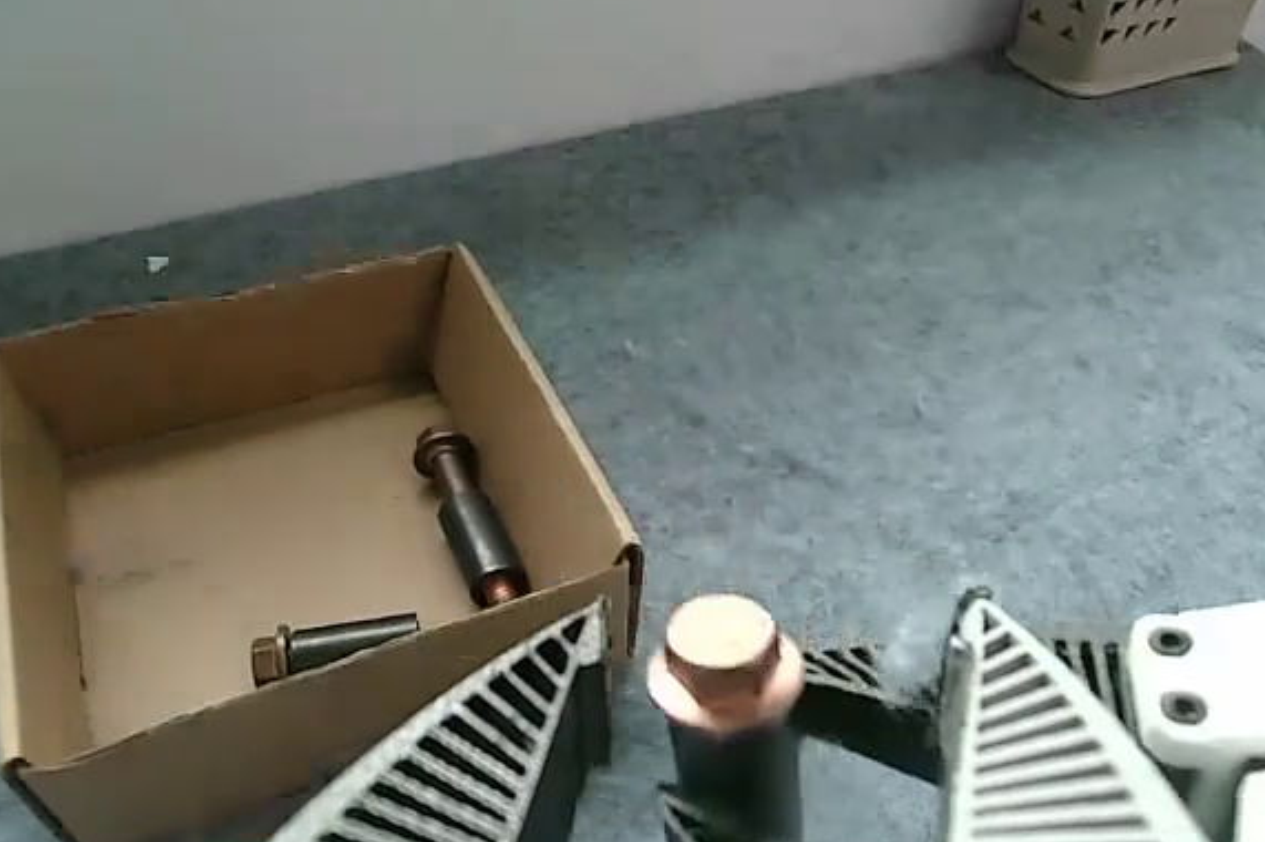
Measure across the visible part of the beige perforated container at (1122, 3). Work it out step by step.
Physical span ~ 14.0 cm
Opposite edges: (1017, 22), (1246, 22)
Span in the image = 1246 - 1017 = 229 px
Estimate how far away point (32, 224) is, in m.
0.413
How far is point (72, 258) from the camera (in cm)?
41.7
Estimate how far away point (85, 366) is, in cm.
31.6
